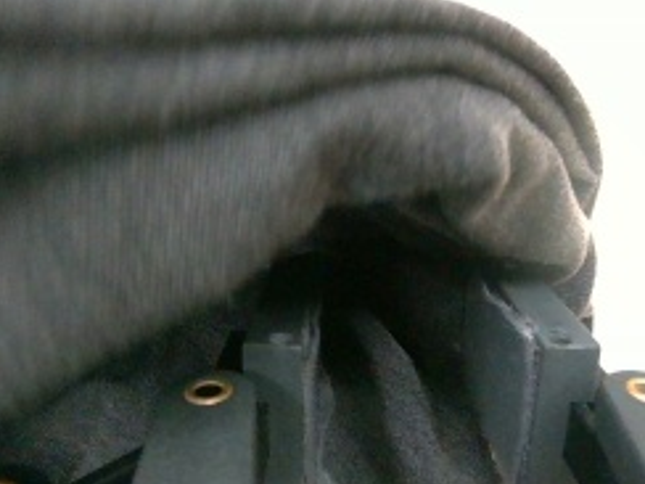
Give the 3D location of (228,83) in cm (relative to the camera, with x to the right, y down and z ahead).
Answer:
(-1.0, -1.8, 6.5)

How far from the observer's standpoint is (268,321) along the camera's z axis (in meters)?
0.079

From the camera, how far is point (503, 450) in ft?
0.259

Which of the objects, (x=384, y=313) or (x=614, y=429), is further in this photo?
(x=384, y=313)

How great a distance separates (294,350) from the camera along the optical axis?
7.3 cm

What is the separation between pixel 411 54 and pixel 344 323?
4.5 cm

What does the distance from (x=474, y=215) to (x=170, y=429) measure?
46mm

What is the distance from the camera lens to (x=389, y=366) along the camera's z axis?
9.0 centimetres

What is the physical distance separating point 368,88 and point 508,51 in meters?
0.020

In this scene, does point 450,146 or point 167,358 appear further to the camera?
point 167,358

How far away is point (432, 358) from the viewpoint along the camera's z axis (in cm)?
9.4

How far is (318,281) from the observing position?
9.2 cm

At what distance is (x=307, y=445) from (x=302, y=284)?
0.025m

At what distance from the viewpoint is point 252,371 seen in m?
0.074

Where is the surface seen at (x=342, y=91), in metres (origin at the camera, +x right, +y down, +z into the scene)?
(0.002, -0.018, 0.068)

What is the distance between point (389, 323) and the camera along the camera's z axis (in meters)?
0.100

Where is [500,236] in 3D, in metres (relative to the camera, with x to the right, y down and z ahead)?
(0.025, -0.001, 0.081)

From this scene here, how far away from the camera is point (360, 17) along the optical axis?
67 mm

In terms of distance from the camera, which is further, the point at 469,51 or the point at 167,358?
the point at 167,358

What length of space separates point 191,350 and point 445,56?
58mm
